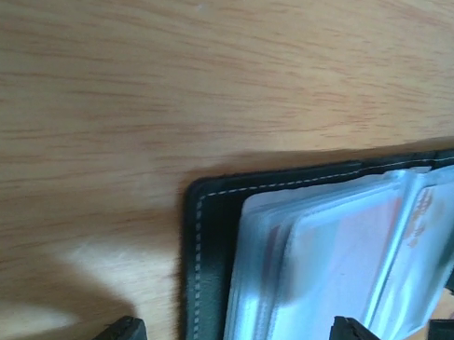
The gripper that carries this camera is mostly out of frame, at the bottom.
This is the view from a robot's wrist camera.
Q1. How far does the arm still need to advance before the fingertips are even with the card holder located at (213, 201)?
A1. 0.3 inches.

Q2. Please state the horizontal and vertical adjustment that aligns the gripper's axis with the card holder.
A2. Left by 0.2 inches / up by 1.4 inches.

